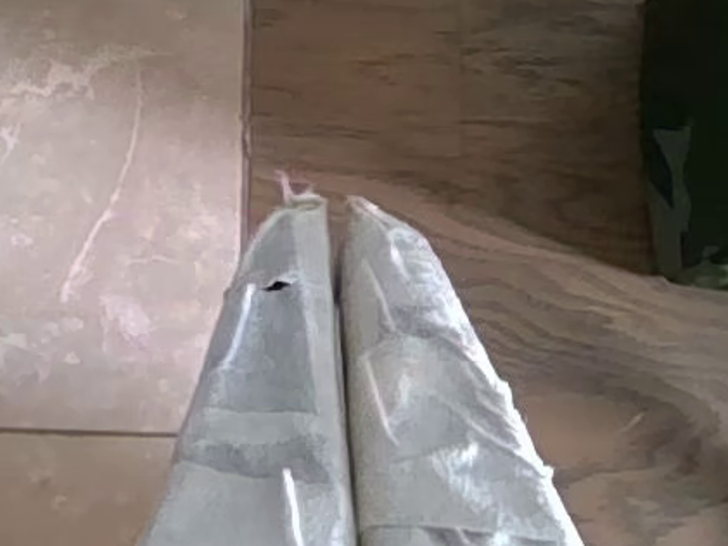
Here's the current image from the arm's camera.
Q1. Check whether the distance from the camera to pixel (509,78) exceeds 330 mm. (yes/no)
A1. yes

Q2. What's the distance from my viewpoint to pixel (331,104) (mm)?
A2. 703

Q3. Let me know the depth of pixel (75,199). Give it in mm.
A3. 665

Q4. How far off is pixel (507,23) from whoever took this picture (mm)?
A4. 728

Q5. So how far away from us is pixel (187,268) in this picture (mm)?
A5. 666

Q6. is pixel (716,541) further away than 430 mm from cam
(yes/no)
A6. yes

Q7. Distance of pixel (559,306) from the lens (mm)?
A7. 693

